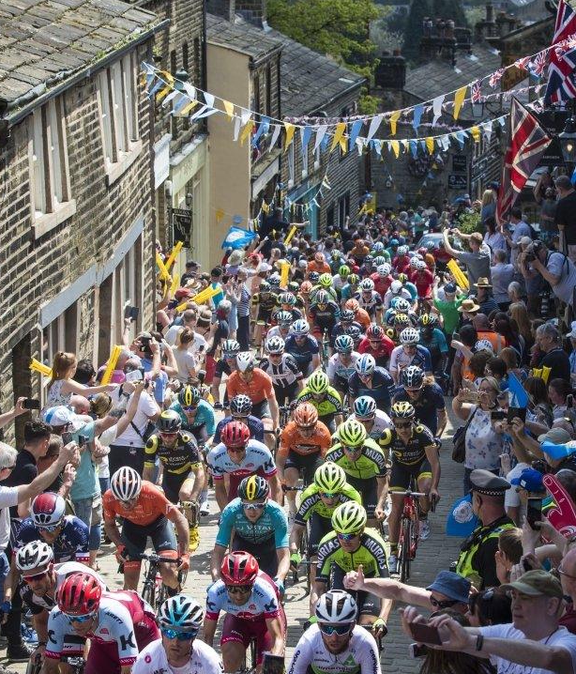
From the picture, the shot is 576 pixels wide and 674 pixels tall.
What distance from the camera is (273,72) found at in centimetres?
4484

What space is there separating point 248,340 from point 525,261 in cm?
807

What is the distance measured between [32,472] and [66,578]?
9.30 feet

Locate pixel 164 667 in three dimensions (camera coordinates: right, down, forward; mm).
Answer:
(-712, 1908, 9344)

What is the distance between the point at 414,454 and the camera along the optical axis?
15.3 metres

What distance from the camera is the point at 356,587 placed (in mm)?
8774

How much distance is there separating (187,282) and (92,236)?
6.43 meters

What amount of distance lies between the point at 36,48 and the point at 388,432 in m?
6.11

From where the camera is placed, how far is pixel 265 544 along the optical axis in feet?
41.1

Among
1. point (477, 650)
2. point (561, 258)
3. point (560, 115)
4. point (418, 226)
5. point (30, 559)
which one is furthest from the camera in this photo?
point (418, 226)

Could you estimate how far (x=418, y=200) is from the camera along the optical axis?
65.2 m

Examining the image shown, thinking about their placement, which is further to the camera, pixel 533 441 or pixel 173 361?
pixel 173 361

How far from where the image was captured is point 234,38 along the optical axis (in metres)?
41.2

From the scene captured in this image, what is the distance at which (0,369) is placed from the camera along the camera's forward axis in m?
16.1

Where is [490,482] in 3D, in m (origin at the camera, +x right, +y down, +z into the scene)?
(1.41, 1.01, 11.27)

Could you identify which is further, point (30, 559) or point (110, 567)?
point (110, 567)

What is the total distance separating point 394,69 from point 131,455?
52786mm

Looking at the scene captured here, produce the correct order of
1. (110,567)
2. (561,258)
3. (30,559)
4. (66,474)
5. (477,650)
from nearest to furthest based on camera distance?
(477,650) → (30,559) → (66,474) → (110,567) → (561,258)

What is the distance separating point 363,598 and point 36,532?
94.3 inches

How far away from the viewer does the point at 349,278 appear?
28.4 metres

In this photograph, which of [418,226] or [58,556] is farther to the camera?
[418,226]

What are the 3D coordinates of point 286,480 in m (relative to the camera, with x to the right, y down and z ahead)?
(-0.01, 1.38, 15.57)

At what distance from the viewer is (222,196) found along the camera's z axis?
4029 cm
